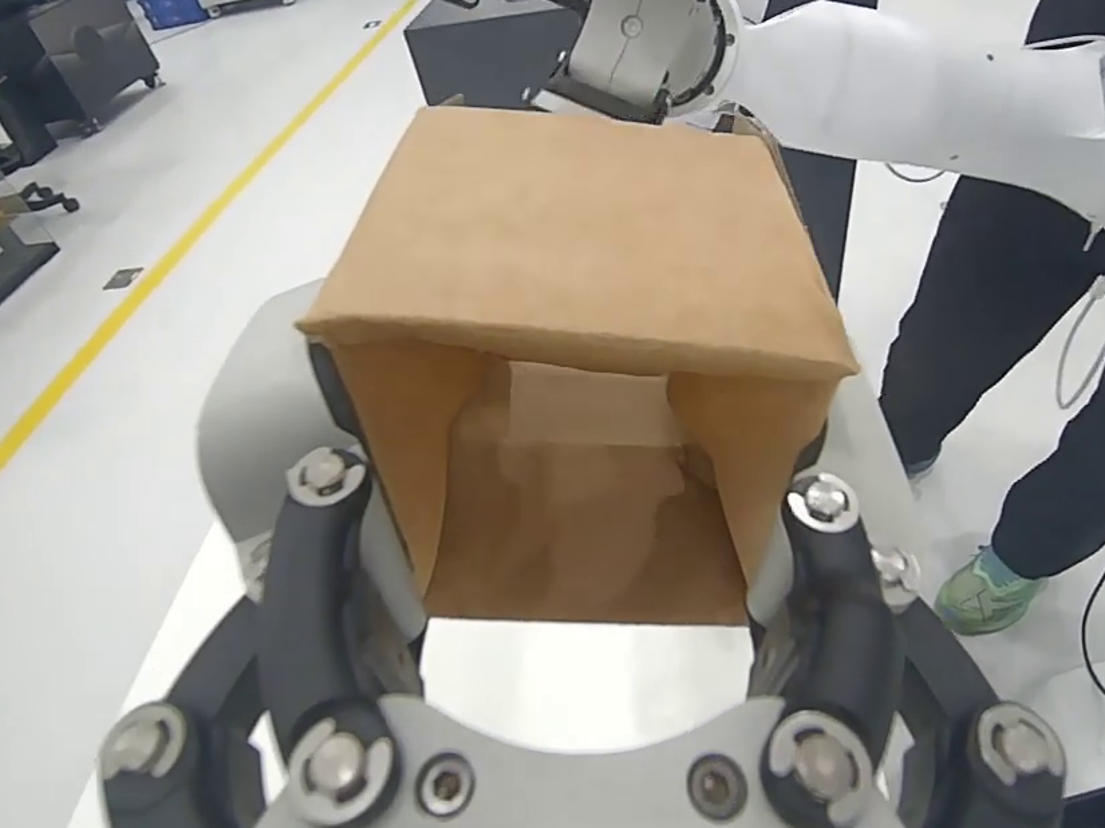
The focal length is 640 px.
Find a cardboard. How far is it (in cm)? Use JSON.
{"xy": [584, 331], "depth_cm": 9.3}
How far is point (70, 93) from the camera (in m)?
3.333
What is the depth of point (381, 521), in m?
0.089
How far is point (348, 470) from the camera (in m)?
0.087
